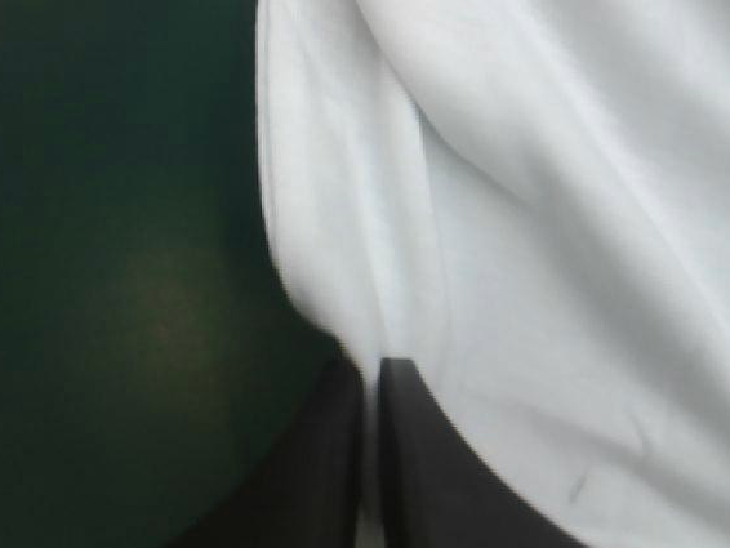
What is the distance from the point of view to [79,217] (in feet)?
0.487

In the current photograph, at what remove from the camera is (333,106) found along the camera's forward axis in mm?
135

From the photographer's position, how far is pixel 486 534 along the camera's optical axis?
6.7cm

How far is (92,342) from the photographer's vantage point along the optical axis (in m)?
0.156

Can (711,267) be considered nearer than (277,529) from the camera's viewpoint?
No

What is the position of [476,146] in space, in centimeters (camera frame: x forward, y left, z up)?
(13.5, -2.4, 2.7)

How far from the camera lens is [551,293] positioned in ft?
0.471

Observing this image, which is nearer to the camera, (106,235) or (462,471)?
(462,471)

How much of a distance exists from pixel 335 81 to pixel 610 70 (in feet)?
0.192

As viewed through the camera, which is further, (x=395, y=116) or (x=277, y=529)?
(x=395, y=116)

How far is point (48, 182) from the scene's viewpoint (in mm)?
147

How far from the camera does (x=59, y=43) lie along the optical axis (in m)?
0.139

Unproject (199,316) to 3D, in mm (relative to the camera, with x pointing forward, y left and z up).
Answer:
(152, 39, -10)

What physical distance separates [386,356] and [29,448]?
0.316 ft

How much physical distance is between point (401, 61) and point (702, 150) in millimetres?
67

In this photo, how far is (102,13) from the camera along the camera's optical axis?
0.448ft

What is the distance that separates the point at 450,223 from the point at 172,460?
0.299ft

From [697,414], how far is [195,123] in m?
0.128

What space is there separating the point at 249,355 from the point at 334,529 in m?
0.088

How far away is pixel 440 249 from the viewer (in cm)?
14.0

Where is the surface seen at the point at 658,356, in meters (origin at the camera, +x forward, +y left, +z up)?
(0.141, -0.064, -0.018)
